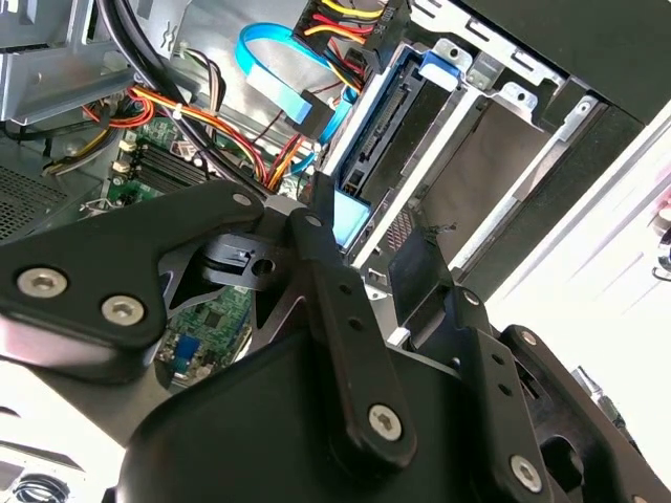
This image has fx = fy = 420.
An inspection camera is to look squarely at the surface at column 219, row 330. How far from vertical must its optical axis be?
About 2°.

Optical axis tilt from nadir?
About 31°.

